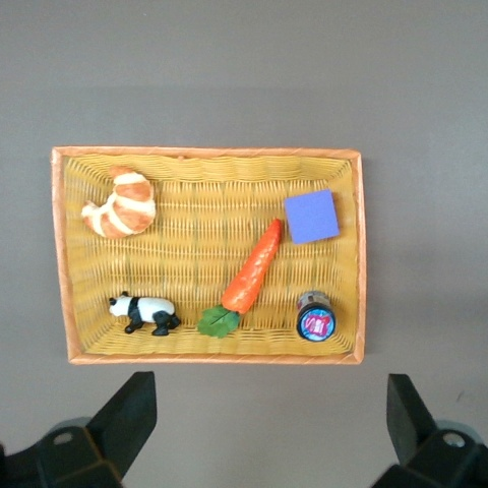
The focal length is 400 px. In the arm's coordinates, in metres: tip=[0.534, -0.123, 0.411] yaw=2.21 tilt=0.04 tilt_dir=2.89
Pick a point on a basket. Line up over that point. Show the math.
Basket: at (219, 197)
Going straight down, the gripper lands at: (281, 273)
Gap right in the picture ≈ -0.085 m
Gap up in the picture ≈ 0.112 m
Picture right, in the arm's axes = (cos(yaw), sin(yaw)) = (cos(2.21), sin(2.21)) = (-0.597, 0.803)
Picture up, in the arm's axes = (-sin(yaw), cos(yaw)) = (-0.803, -0.597)
Move = gap right × picture right + gap up × picture up = -0.085 × (-0.597, 0.803) + 0.112 × (-0.803, -0.597) = (-0.039, -0.135) m
Goal = tip + move = (0.534, -0.123) + (-0.039, -0.135) = (0.495, -0.258) m
Distance to move = √((-0.039)² + (-0.135)²) = 0.141 m
Lined up before moving (within 0.02 m)? 0.141 ≥ 0.02, so no
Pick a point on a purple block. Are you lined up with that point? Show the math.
Purple block: at (311, 218)
Going straight down, the gripper lands at: (281, 273)
Gap right in the picture ≈ 0.041 m
Gap up in the picture ≈ 0.079 m
Picture right, in the arm's axes = (cos(yaw), sin(yaw)) = (cos(2.21), sin(2.21)) = (-0.597, 0.803)
Picture up, in the arm's axes = (-sin(yaw), cos(yaw)) = (-0.803, -0.597)
Move = gap right × picture right + gap up × picture up = 0.041 × (-0.597, 0.803) + 0.079 × (-0.803, -0.597) = (-0.088, -0.014) m
Goal = tip + move = (0.534, -0.123) + (-0.088, -0.014) = (0.446, -0.137) m
Distance to move = √((-0.088)² + (-0.014)²) = 0.089 m
Lined up (within 0.02 m)? 0.089 ≥ 0.02, so no
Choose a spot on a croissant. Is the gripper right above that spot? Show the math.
Croissant: at (126, 214)
Going straight down, the gripper lands at: (281, 273)
Gap right in the picture ≈ -0.198 m
Gap up in the picture ≈ 0.090 m
Picture right, in the arm's axes = (cos(yaw), sin(yaw)) = (cos(2.21), sin(2.21)) = (-0.597, 0.803)
Picture up, in the arm's axes = (-sin(yaw), cos(yaw)) = (-0.803, -0.597)
Move = gap right × picture right + gap up × picture up = -0.198 × (-0.597, 0.803) + 0.090 × (-0.803, -0.597) = (0.046, -0.213) m
Goal = tip + move = (0.534, -0.123) + (0.046, -0.213) = (0.580, -0.336) m
Distance to move = √(0.046² + (-0.213)²) = 0.218 m
Lined up (within 0.02 m)? 0.218 ≥ 0.02, so no
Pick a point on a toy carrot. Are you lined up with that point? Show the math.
Toy carrot: at (219, 320)
Going straight down, the gripper lands at: (281, 273)
Gap right in the picture ≈ -0.087 m
Gap up in the picture ≈ -0.058 m
Picture right, in the arm's axes = (cos(yaw), sin(yaw)) = (cos(2.21), sin(2.21)) = (-0.597, 0.803)
Picture up, in the arm's axes = (-sin(yaw), cos(yaw)) = (-0.803, -0.597)
Move = gap right × picture right + gap up × picture up = -0.087 × (-0.597, 0.803) + (-0.058) × (-0.803, -0.597) = (0.099, -0.035) m
Goal = tip + move = (0.534, -0.123) + (0.099, -0.035) = (0.633, -0.158) m
Distance to move = √(0.099² + (-0.035)²) = 0.105 m
Lined up (within 0.02 m)? 0.105 ≥ 0.02, so no
